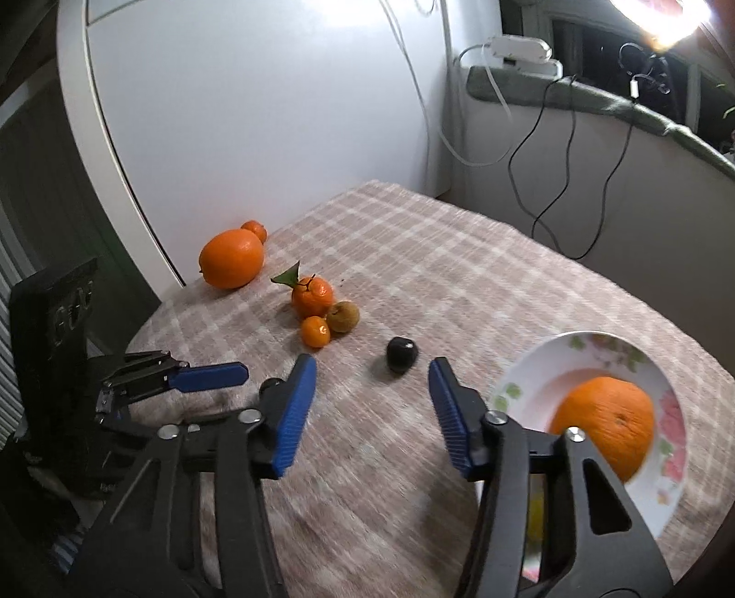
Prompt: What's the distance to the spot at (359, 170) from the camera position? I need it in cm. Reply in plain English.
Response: Its depth is about 46.4 centimetres.

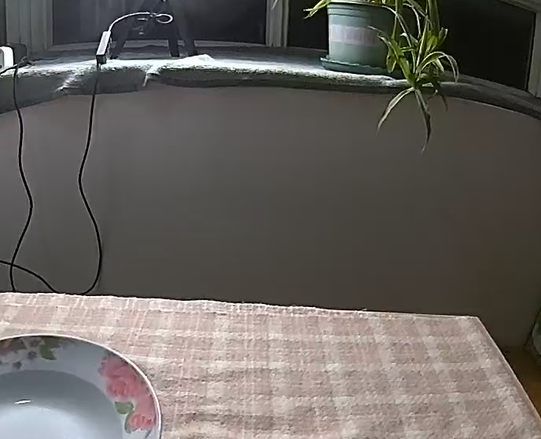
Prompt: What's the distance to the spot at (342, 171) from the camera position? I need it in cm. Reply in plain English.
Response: Its depth is about 70.2 centimetres.

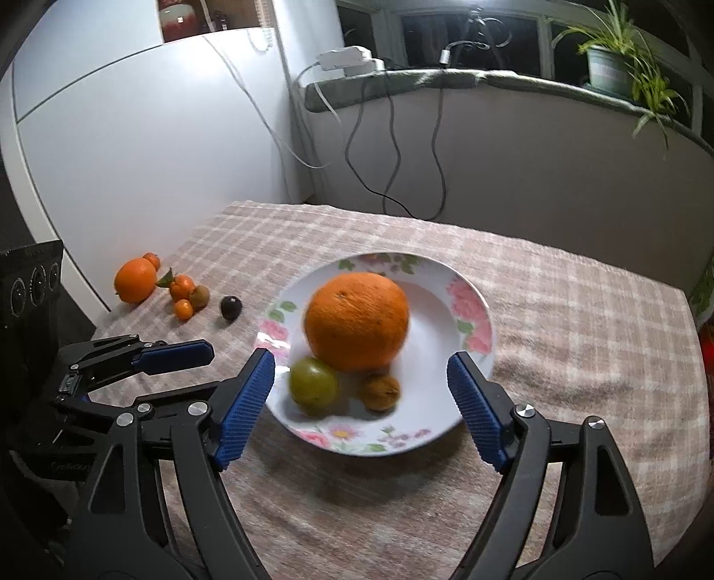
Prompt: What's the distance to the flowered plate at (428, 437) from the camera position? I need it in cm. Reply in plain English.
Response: Its depth is about 13.0 centimetres.

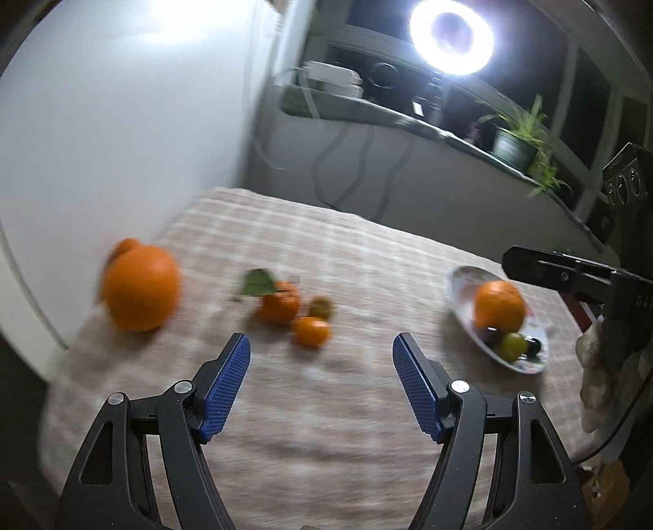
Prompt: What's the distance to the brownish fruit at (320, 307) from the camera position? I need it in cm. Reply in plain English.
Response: Its depth is about 21.6 centimetres.

